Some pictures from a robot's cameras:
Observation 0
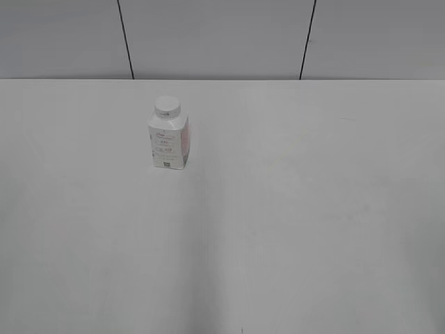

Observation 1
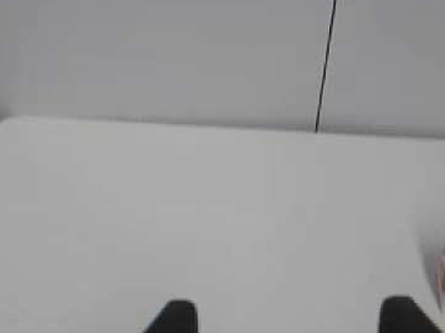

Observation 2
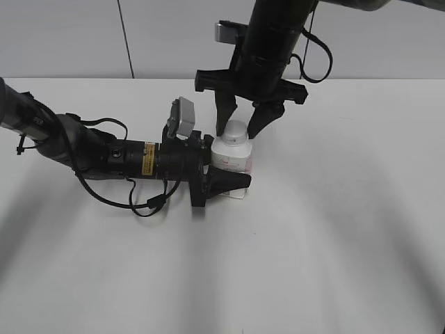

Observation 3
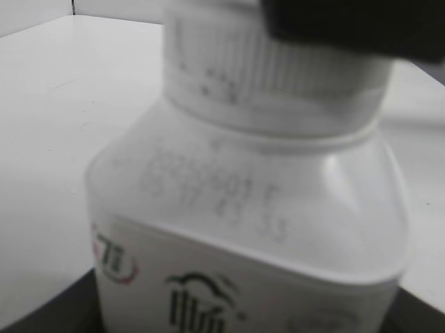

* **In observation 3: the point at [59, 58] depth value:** 16.6 inches.
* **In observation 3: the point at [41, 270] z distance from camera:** 6.8 inches.
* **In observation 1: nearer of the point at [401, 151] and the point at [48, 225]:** The point at [48, 225].
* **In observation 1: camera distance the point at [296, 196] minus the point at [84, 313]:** 4.6 inches.
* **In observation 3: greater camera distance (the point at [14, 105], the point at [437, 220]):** The point at [14, 105].
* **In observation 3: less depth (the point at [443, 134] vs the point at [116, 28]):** The point at [443, 134].
